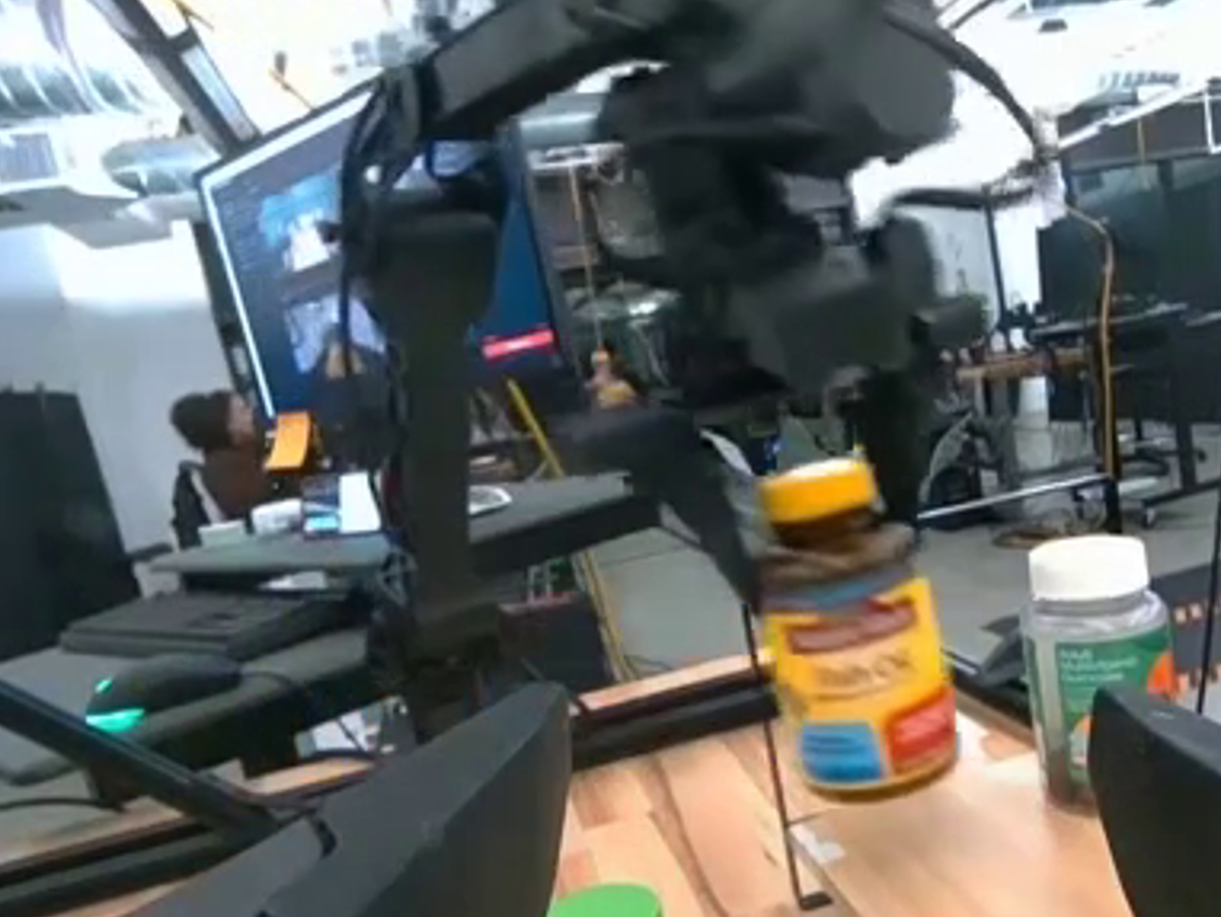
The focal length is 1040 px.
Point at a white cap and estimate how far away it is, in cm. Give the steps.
Position in the image: (1088, 570)
Endpoints: (1030, 568), (1145, 568)
Size in pixels = 1145 − 1030 = 115 px
Physical size ≈ 4.8 cm
Distance = focal length × physical size ÷ size in pixels = 1040 × 4.8 ÷ 115 = 43.4 cm
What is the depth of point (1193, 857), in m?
0.086
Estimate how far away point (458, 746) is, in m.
0.088
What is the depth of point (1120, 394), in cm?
384.1
